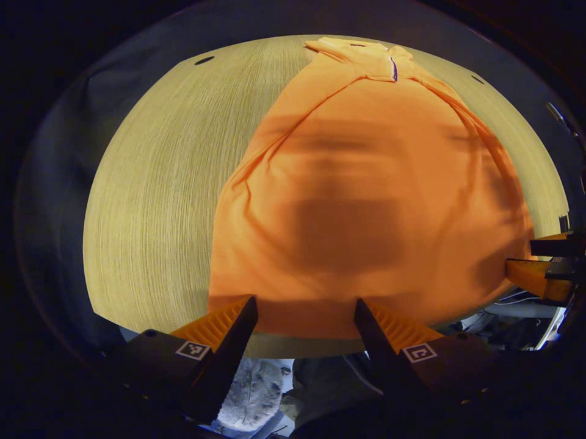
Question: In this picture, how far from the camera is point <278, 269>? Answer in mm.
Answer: That's 145mm.

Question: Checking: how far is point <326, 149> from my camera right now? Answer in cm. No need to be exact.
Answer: Approximately 17cm.

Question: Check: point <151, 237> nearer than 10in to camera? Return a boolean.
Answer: True

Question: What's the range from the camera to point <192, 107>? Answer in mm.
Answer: 216mm.

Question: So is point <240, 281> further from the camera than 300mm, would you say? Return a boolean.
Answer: False

